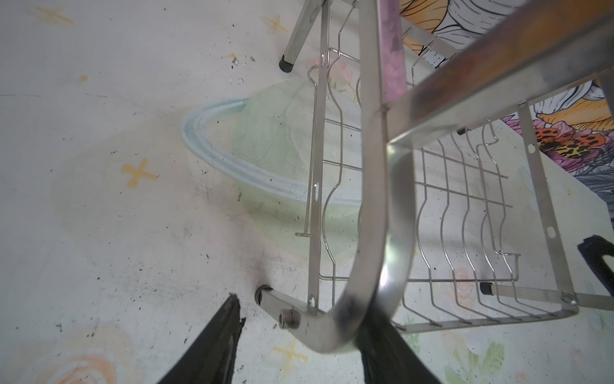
**Does reaching the dish rack at (429, 122) mean moving the hand left or right? Answer in a sentence.**
To center on the dish rack at (429, 122), the arm must translate right.

**Along the tool's up/down axis, how far is the dish rack at (429, 122) from the gripper's pointing line? Round it. Answer in a sentence.**
The end-effector-frame vertical offset from the gripper line to the dish rack at (429, 122) comes out to 3in up.

